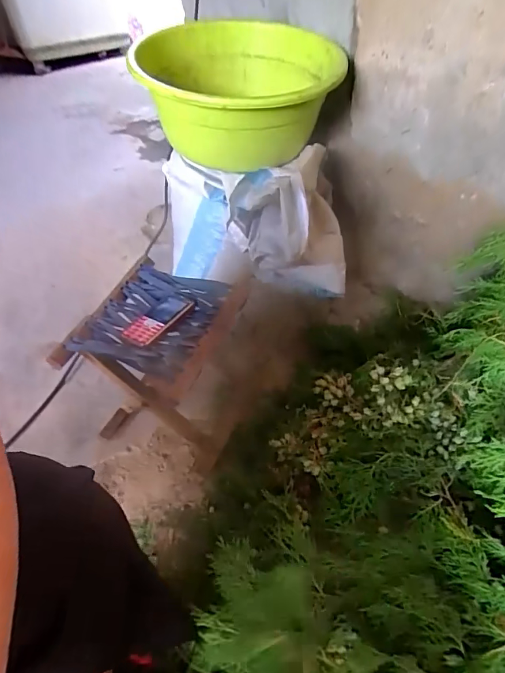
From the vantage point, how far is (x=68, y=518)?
1.013 feet

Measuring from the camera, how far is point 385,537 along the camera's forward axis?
486 millimetres

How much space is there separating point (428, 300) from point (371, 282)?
0.443 feet

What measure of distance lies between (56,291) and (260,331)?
2.194ft

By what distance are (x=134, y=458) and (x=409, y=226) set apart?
73.3 cm

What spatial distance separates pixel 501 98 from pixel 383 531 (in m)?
0.732

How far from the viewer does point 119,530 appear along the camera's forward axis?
318 millimetres

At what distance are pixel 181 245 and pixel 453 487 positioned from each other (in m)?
0.787

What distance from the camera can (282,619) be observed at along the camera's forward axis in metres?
0.438

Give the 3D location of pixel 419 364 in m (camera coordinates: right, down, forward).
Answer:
(0.257, 0.043, 0.656)

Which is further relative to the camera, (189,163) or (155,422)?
(189,163)

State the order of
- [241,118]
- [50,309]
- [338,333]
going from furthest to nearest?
1. [50,309]
2. [338,333]
3. [241,118]

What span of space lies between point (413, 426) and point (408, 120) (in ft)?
2.266

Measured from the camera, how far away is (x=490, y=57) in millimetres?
706

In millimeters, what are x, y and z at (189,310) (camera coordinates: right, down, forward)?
(-103, -43, 702)

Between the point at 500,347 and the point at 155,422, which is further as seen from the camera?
the point at 155,422

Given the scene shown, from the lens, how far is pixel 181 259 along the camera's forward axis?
3.461ft

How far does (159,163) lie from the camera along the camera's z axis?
5.298 ft

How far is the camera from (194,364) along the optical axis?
59.7 centimetres

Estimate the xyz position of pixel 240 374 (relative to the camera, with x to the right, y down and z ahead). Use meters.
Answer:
(-0.024, 0.078, 0.870)

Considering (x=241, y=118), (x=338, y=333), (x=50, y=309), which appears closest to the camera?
(x=241, y=118)

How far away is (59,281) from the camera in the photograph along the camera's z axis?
4.116 feet

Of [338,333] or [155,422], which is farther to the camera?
[338,333]
